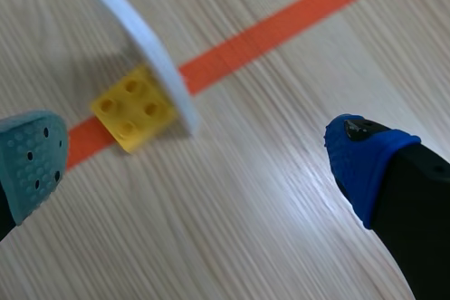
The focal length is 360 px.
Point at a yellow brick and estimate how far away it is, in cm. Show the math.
Location: (135, 110)
Endpoints: (115, 84), (154, 135)
Size in the image = sqrt((154 - 115)^2 + (135 - 84)^2) = 64 px
Real size: about 3.4 cm
Depth = focal length * real size / size in the image = 360 * 3.4 / 64 = 19.1 cm
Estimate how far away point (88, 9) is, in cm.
21.8
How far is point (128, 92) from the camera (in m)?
0.191
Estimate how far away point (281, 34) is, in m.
0.226
